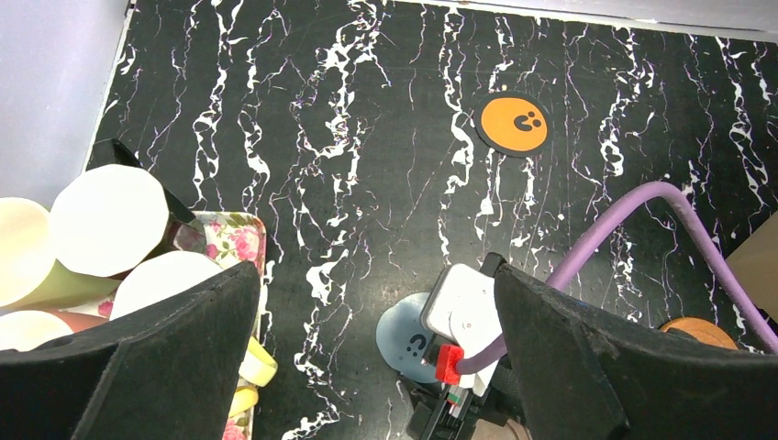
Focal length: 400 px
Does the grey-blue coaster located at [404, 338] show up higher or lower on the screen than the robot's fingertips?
lower

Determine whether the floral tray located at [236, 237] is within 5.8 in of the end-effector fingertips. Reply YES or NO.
NO

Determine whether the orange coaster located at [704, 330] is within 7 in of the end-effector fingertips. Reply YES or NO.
NO

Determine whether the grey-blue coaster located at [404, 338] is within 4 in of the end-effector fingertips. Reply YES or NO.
NO

